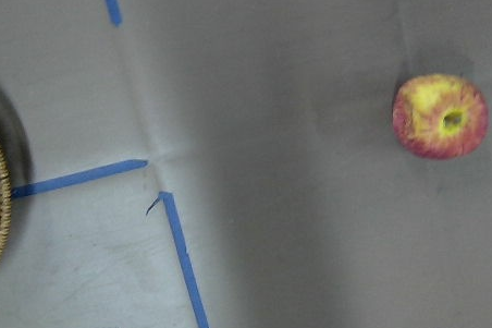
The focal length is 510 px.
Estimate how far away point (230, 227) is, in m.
0.468
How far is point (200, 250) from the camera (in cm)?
47.2
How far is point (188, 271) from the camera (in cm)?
47.6
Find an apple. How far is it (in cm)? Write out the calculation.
Position in the image: (440, 116)
Endpoints: (440, 74), (440, 158)
Size in pixels = 158 − 74 = 84 px
True size ≈ 6.6 cm
Distance = focal length × true size / size in pixels = 510 × 6.6 / 84 = 40.1 cm
